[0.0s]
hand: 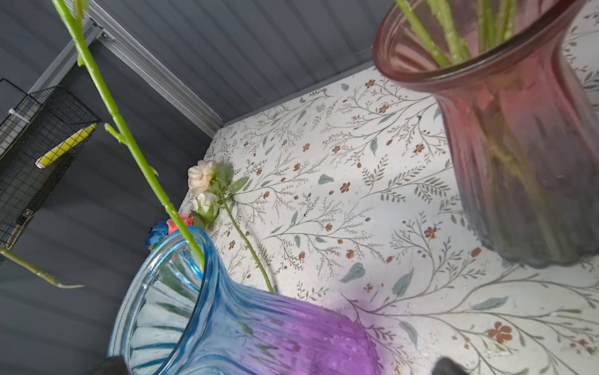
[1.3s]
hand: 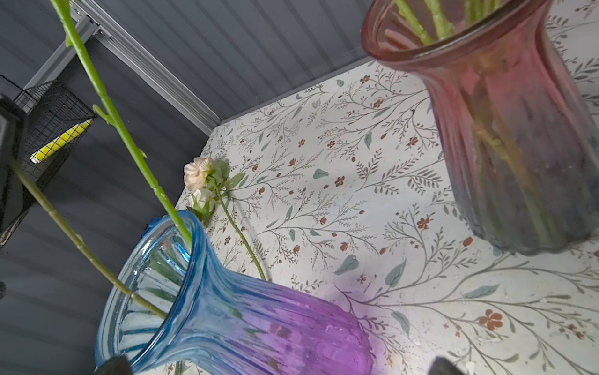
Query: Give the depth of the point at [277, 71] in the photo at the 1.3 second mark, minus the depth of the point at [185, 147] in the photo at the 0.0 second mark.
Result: -6.4 in
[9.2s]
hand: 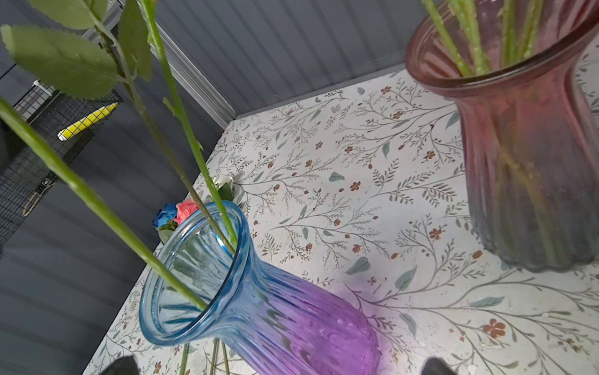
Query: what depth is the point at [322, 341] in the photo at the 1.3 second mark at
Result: 9.9 in
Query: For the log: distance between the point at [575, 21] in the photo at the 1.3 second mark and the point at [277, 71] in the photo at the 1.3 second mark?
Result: 20.0 in
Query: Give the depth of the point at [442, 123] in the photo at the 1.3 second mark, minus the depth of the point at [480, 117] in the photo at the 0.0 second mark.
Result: 1.5 in
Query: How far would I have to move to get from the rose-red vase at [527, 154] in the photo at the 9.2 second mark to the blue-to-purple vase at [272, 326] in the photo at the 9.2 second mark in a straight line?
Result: 7.9 in
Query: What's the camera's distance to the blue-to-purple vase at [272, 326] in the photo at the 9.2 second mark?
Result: 9.0 in
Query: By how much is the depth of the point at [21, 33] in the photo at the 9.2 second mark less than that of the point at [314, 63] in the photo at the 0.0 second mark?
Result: 20.5 in
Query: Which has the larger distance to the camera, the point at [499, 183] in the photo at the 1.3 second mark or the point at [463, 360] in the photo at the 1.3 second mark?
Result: the point at [463, 360] in the photo at the 1.3 second mark
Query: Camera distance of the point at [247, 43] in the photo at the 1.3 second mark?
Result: 26.9 in
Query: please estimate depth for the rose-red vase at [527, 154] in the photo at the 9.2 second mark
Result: 8.3 in
